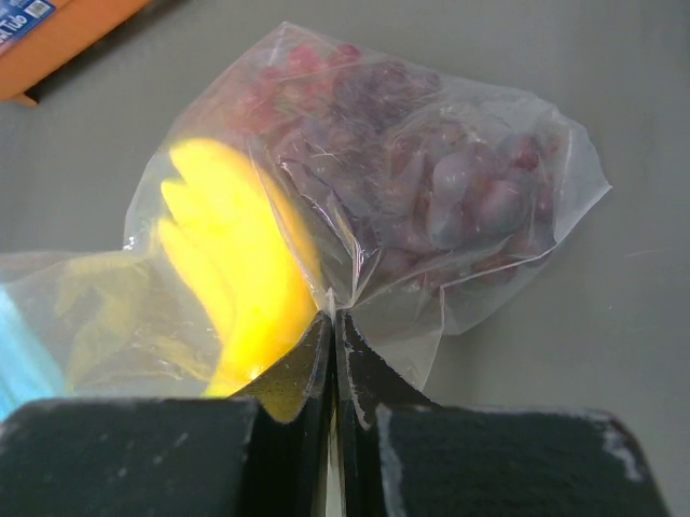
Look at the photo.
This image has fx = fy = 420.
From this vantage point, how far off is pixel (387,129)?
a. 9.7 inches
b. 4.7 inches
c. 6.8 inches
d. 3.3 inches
a. 9.7 inches
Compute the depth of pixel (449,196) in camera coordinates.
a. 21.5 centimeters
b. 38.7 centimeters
a. 21.5 centimeters
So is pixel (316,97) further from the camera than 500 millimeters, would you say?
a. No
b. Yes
a. No
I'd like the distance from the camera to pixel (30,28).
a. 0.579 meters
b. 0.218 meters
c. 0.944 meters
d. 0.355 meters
d. 0.355 meters
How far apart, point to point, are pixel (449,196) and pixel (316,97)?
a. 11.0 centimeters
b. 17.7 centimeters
a. 11.0 centimeters
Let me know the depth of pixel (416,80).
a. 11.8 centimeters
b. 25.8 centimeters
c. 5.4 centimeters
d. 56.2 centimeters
b. 25.8 centimeters
